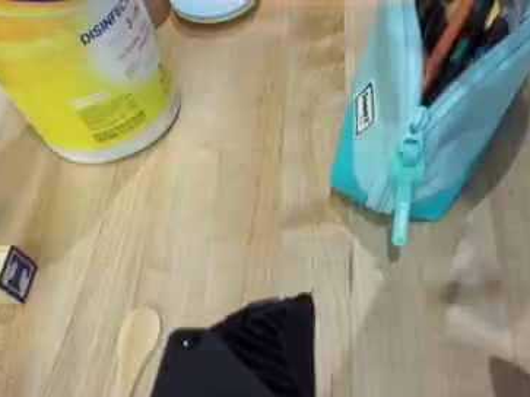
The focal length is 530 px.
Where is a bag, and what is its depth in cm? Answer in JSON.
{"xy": [411, 145], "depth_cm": 28.2}
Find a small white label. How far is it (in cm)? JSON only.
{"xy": [365, 102], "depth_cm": 33.3}
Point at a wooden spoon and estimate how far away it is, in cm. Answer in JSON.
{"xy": [137, 336], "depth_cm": 32.2}
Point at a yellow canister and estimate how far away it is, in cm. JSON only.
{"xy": [69, 53], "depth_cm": 30.7}
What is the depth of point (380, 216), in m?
0.35
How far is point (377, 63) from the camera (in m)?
0.33
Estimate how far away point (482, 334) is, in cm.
30.4
